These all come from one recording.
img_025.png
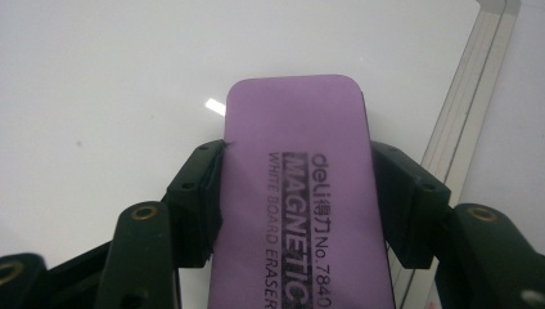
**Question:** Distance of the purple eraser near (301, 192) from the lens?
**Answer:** 8.6 cm

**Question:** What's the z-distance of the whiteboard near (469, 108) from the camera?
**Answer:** 12.5 cm

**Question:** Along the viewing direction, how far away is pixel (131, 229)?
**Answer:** 6.1 cm

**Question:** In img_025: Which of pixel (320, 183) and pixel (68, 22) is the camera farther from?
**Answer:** pixel (68, 22)

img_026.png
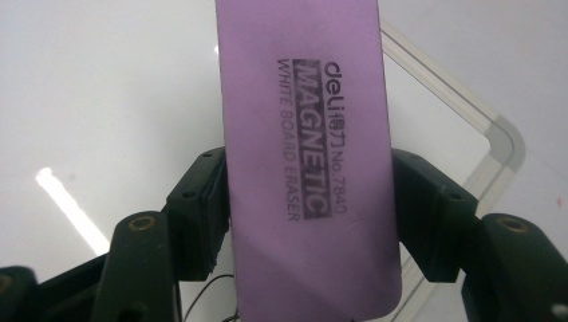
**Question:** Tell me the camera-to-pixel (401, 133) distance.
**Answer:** 16.2 cm

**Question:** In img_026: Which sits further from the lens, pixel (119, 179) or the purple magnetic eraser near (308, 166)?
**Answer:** pixel (119, 179)

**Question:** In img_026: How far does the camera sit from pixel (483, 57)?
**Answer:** 19.3 cm

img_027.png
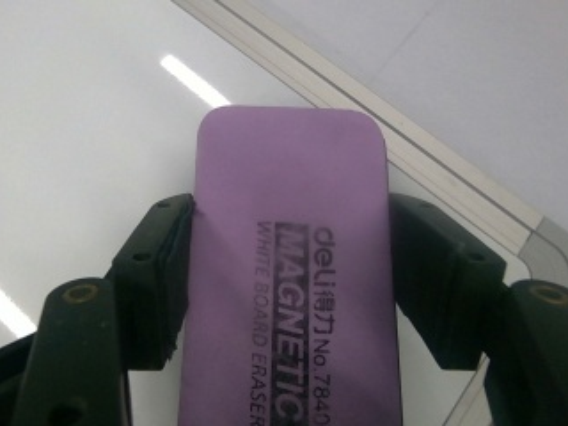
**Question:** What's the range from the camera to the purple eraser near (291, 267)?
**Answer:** 8.3 cm

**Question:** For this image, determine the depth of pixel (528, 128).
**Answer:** 15.5 cm

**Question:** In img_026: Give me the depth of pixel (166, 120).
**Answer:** 15.3 cm

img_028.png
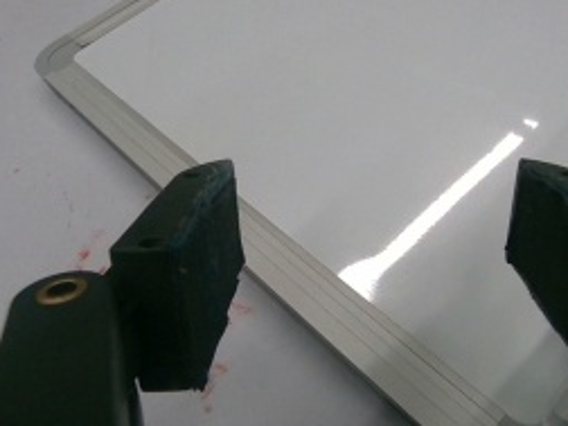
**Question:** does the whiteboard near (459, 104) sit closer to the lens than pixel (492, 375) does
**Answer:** no

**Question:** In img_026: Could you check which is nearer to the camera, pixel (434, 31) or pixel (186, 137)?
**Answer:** pixel (186, 137)

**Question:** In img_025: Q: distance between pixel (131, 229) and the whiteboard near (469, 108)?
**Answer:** 14.2 cm

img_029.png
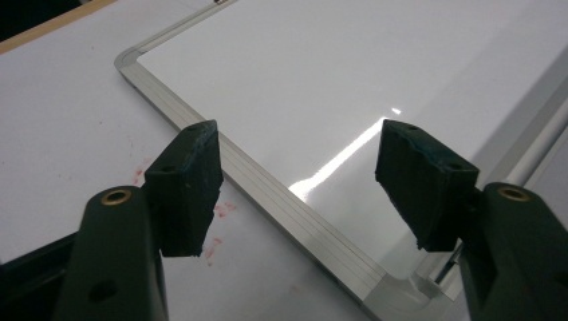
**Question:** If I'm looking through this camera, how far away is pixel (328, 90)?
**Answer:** 20.3 cm

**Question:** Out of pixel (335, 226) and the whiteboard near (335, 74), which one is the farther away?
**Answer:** the whiteboard near (335, 74)

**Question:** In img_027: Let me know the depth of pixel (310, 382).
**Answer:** 8.0 cm

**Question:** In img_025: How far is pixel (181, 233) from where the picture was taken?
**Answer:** 7.2 cm

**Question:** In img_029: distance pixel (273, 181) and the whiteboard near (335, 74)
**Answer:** 10.2 cm

